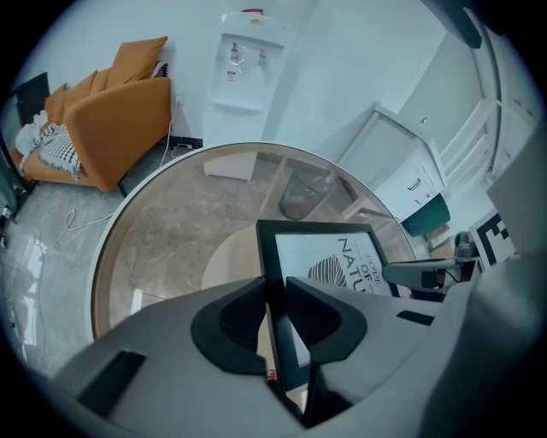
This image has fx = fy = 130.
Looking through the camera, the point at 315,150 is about 982 mm away.
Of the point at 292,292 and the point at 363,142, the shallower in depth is the point at 292,292.
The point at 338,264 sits 129 mm from the camera.
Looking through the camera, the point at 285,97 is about 650 mm away.
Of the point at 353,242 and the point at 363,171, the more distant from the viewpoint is the point at 363,171.
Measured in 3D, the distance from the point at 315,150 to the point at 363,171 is 418 mm.
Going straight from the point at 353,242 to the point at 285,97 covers 933 mm.
